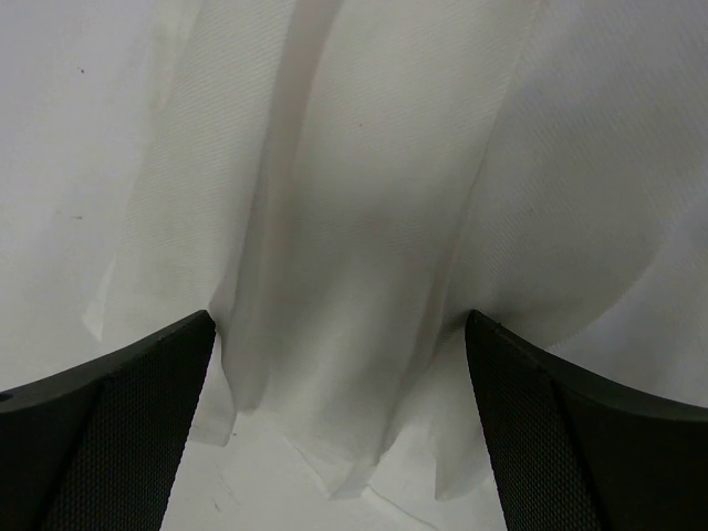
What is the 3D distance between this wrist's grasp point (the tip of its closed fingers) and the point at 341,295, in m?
0.01

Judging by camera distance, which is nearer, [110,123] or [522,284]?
[522,284]

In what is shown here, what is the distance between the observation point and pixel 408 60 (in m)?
0.13

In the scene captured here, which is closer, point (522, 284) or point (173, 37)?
point (522, 284)

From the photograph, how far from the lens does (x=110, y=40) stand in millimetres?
174

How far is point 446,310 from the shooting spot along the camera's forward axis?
0.15 metres

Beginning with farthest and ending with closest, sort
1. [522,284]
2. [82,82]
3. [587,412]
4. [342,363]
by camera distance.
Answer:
[82,82]
[342,363]
[522,284]
[587,412]

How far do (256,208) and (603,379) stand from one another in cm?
11.4

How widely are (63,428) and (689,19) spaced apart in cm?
17.5

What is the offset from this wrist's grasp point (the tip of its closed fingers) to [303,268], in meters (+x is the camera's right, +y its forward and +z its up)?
(-0.012, 0.008, 0.017)

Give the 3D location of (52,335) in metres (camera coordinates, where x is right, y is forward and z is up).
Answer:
(-0.160, 0.227, -0.035)

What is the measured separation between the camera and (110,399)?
0.09 meters

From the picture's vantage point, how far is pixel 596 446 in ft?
0.22

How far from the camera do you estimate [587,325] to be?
14.8 cm

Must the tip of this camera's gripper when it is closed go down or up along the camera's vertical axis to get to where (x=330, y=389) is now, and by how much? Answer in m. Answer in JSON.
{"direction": "down", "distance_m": 0.029}

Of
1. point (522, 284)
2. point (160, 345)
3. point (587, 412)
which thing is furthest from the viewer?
point (522, 284)

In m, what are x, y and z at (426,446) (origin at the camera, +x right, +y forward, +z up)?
(0.030, 0.177, -0.072)

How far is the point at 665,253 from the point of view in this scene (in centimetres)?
13.6

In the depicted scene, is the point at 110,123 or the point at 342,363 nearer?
the point at 342,363

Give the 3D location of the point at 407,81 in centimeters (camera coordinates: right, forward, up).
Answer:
(1.6, 13.1, 5.7)

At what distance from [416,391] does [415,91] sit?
0.350ft

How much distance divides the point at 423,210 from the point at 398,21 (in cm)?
5.7

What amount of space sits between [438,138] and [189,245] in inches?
3.74

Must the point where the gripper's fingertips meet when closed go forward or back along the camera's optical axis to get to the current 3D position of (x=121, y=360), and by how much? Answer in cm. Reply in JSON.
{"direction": "back", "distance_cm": 5.1}

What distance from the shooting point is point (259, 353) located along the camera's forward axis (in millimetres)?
170

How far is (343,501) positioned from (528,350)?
139 millimetres

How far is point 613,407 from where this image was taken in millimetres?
69
